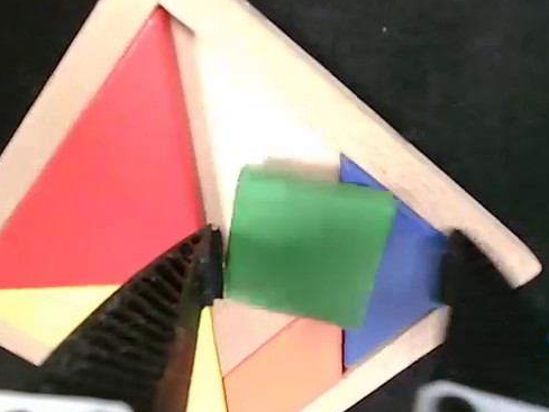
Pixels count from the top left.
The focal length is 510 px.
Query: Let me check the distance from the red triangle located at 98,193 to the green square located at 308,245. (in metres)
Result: 0.056 metres.
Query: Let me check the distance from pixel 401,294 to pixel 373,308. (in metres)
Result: 0.009 metres.
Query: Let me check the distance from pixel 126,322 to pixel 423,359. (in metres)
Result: 0.102 metres.
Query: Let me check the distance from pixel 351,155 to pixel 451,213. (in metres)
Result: 0.031 metres.
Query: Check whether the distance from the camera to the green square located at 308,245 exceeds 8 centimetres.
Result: Yep.
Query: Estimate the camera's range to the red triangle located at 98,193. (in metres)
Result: 0.131 metres.
